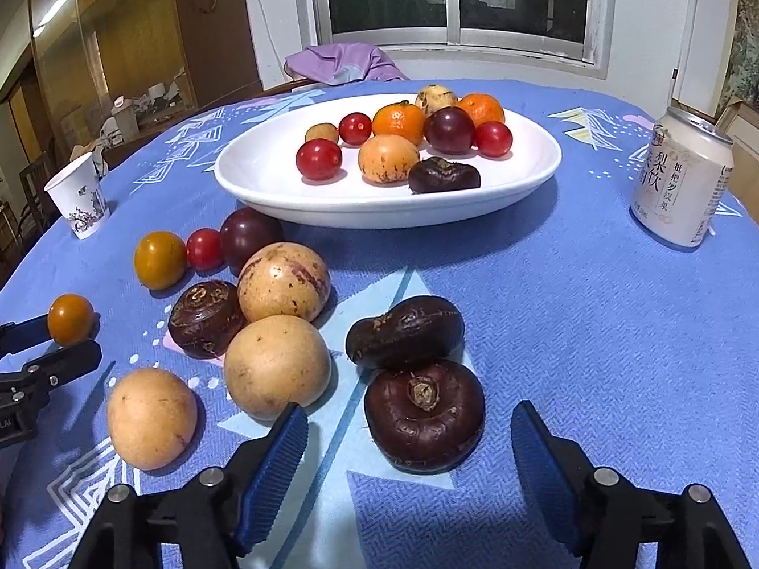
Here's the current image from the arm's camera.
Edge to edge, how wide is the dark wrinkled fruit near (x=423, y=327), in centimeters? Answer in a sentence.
I'd put it at 2.2 cm.
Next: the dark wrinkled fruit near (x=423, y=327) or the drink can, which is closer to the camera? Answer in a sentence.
That's the dark wrinkled fruit.
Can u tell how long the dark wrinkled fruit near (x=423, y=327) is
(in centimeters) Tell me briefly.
Roughly 4.4 cm.
